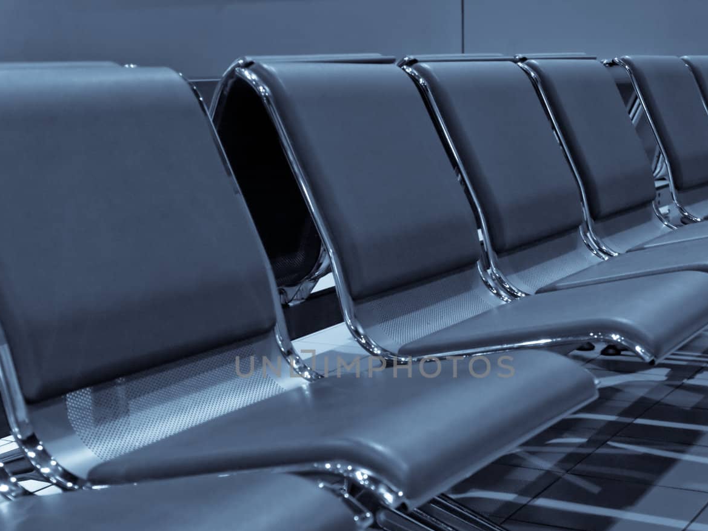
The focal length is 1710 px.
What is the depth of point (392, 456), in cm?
178.9
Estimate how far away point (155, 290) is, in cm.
207.6
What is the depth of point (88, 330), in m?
1.994
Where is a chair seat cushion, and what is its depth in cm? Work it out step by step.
Position in the image: (380, 421)
Endpoints: (90, 475), (594, 390)
Span in pixels = sqrt((594 - 90)^2 + (475 - 390)^2) = 511 px
Real span: about 57.7 cm
Depth = focal length * real span / span in pixels = 1710 * 57.7 / 511 = 193.1 cm
